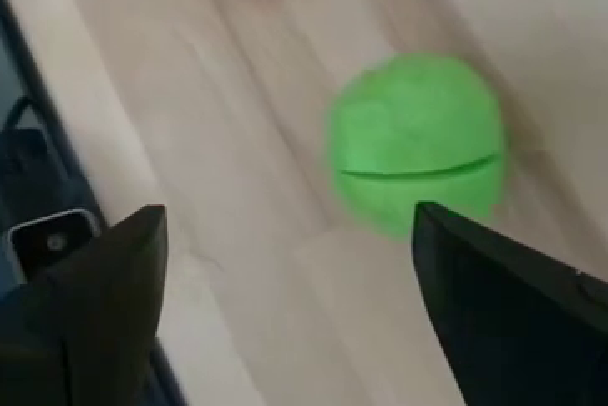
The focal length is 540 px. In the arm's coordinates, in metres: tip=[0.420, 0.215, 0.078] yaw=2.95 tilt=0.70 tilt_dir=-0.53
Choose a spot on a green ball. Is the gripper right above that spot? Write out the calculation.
Green ball: at (418, 144)
Spot straight below the gripper: (370, 188)
Error right in the picture ≈ 0.011 m
Error up in the picture ≈ 0.012 m
Picture right, in the arm's axes = (cos(yaw), sin(yaw)) = (cos(2.95), sin(2.95)) = (-0.982, 0.190)
Picture up, in the arm's axes = (-sin(yaw), cos(yaw)) = (-0.190, -0.982)
Move = error right × picture right + error up × picture up = 0.011 × (-0.982, 0.190) + 0.012 × (-0.190, -0.982) = (-0.013, -0.010) m
Target = tip + move = (0.420, 0.215) + (-0.013, -0.010) = (0.407, 0.205) m
Length of the move = √((-0.013)² + (-0.010)²) = 0.016 m
Lined up (within 0.02 m)? 0.016 < 0.02, so yes
